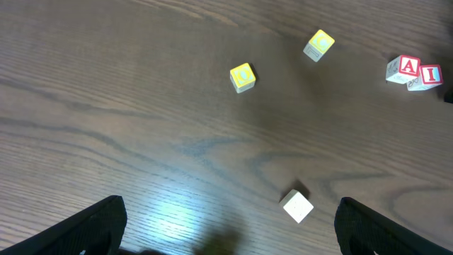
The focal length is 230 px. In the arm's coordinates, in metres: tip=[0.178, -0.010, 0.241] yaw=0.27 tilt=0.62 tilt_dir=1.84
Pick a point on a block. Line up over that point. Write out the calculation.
Block: at (294, 202)
Where the gripper would land: (226, 178)
Gap right in the picture ≈ 0.092 m
Gap up in the picture ≈ -0.031 m
Picture right, in the arm's axes = (cos(yaw), sin(yaw)) = (cos(0.27), sin(0.27)) = (0.964, 0.267)
Picture up, in the arm's axes = (-sin(yaw), cos(yaw)) = (-0.267, 0.964)
Move = gap right * picture right + gap up * picture up = 0.092 * (0.964, 0.267) + (-0.031) * (-0.267, 0.964) = (0.097, -0.005) m
Goal = tip + move = (0.178, -0.010) + (0.097, -0.005) = (0.275, -0.015) m
Distance to move = sqrt(0.097^2 + (-0.005)^2) = 0.097 m
Lined up to begin with (within 0.02 m)? 0.097 >= 0.02, so no
